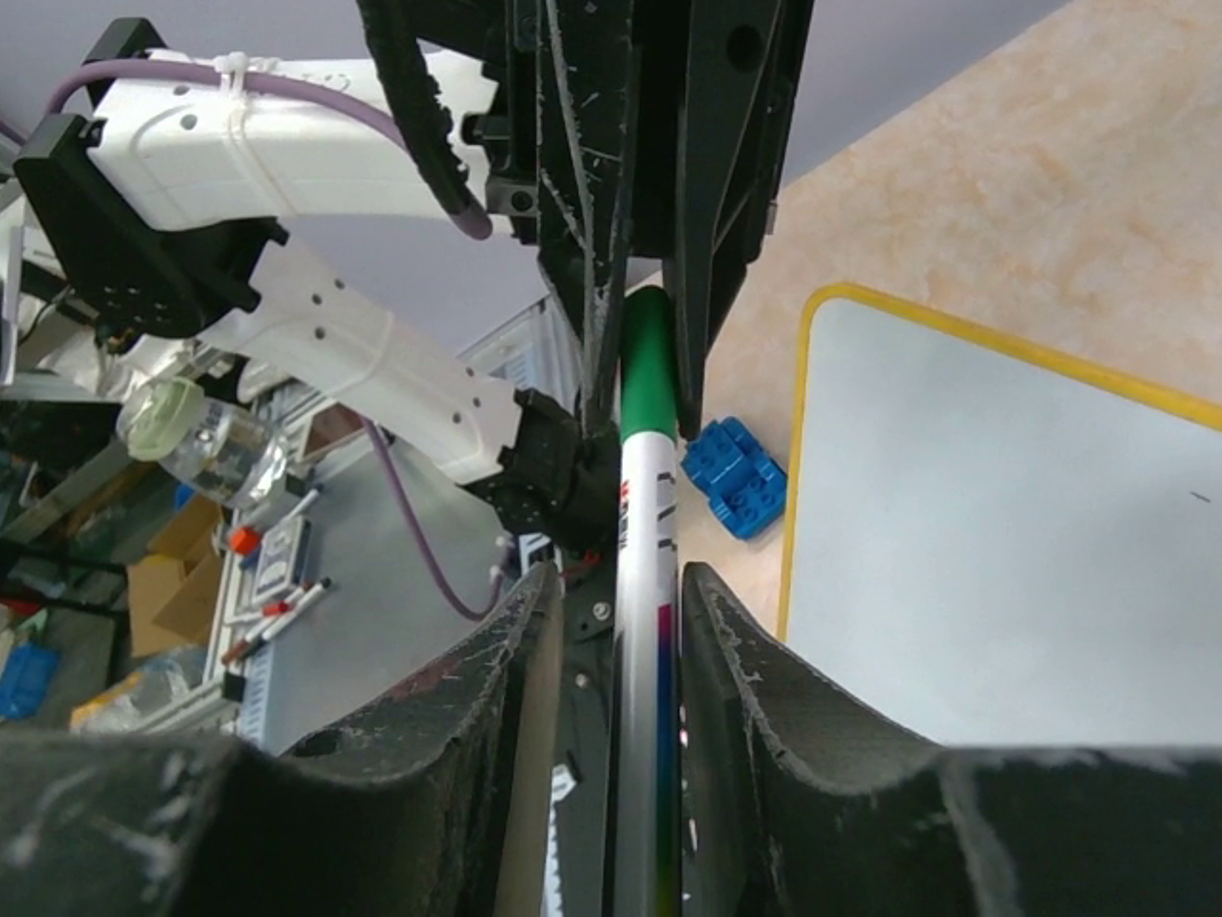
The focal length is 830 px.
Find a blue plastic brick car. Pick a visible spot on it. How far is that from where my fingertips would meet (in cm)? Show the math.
Where the fingertips would meet: pixel (624, 578), depth ≈ 14.9 cm
Blue plastic brick car: pixel (732, 469), depth ≈ 59.5 cm
Forward = object depth - fingertip depth = 59.5 - 14.9 = 44.6 cm
Right of the fingertips ≈ 6.6 cm
Down from the fingertips ≈ -1.7 cm
Straight-line distance = sqrt(forward^2 + right^2 + down^2) = sqrt(44.6^2 + 6.6^2 + (-1.7)^2) = 45.1 cm
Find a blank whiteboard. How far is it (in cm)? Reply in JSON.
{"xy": [1087, 574], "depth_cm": 28.9}
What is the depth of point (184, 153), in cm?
33.3
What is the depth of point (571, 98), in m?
0.167
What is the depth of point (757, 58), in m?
0.168
